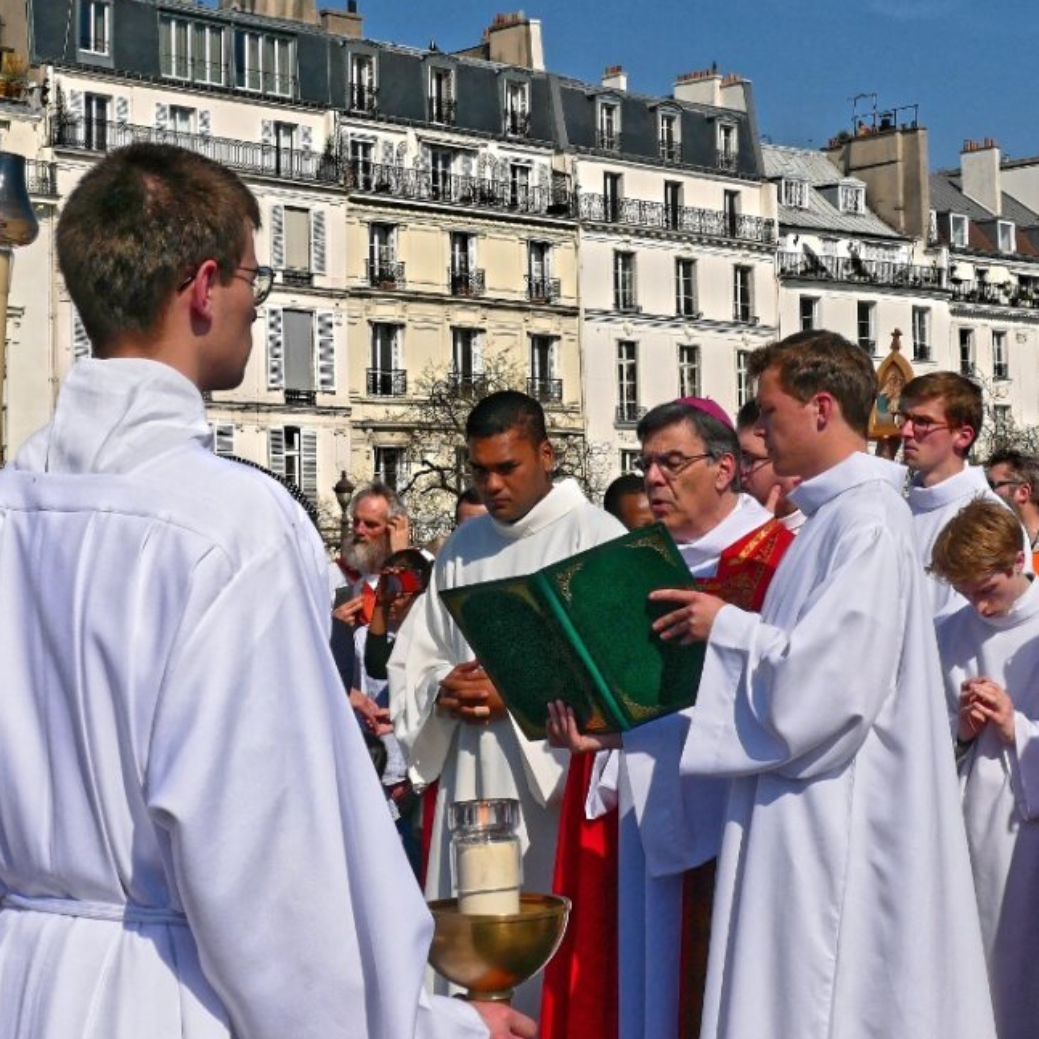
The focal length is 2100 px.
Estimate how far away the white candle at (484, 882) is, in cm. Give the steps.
Edges: (488, 839), (488, 915)
True size: about 11.4 cm
Size in pixels = 915 - 839 = 76 px
Distance = focal length * true size / size in pixels = 2100 * 11.4 / 76 = 315.0 cm
